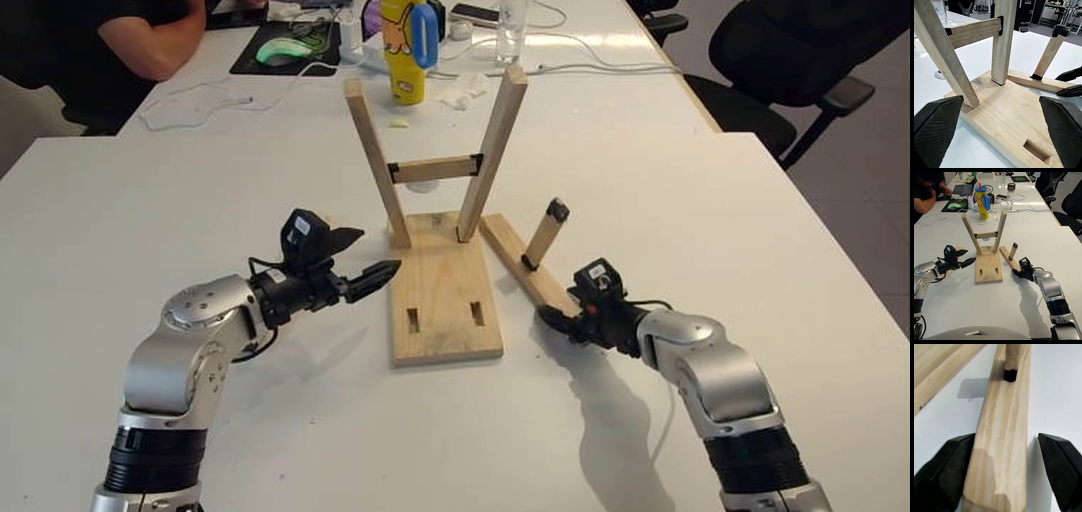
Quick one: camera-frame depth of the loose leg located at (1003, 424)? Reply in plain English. The distance between the lens and the loose leg located at (1003, 424) is 0.084 metres.
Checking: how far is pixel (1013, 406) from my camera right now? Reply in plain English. The z-distance from the camera to pixel (1013, 406) is 0.090 metres.
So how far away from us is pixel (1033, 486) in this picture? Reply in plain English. Pixel (1033, 486) lies at roughly 0.081 metres from the camera.
